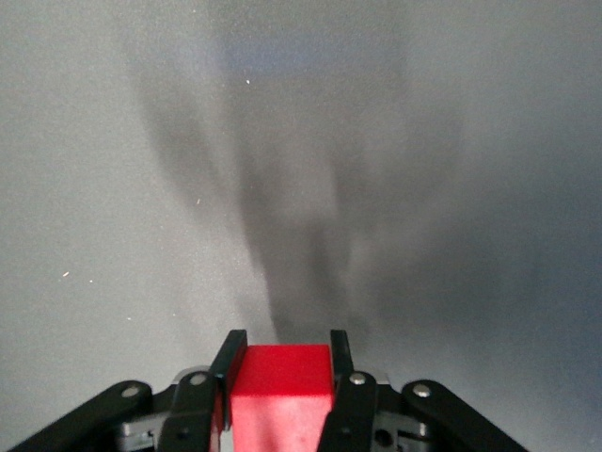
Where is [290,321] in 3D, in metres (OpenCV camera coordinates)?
(-0.008, 0.053, 0.207)

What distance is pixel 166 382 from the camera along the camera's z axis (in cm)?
21.6

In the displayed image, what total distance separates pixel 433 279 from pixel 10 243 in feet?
0.721

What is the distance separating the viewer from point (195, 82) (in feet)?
0.518

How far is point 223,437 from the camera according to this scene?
21.9 cm

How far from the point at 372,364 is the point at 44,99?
218 mm

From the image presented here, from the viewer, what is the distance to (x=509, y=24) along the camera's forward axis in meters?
0.158

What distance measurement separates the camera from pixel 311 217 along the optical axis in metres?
0.185

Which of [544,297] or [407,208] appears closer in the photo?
[407,208]

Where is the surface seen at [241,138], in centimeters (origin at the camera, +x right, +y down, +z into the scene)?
(-2.9, -4.1, 16.8)

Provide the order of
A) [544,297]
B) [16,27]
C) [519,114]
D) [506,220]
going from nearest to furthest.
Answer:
[16,27]
[519,114]
[506,220]
[544,297]

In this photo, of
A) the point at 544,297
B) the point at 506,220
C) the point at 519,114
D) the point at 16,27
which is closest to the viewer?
the point at 16,27

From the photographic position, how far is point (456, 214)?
7.46 inches

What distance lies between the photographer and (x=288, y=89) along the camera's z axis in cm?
16.2

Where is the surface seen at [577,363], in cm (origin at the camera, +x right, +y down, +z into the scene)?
(17.8, 8.8, 23.4)

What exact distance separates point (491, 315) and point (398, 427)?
14.1 cm

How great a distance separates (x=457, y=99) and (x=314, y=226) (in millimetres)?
90

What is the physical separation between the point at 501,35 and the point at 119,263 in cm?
21.1

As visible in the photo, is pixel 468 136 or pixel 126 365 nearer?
pixel 468 136

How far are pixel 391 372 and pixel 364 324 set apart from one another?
42 mm

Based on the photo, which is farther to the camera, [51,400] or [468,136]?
[51,400]

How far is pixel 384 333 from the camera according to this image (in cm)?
21.4

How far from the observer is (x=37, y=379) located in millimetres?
209
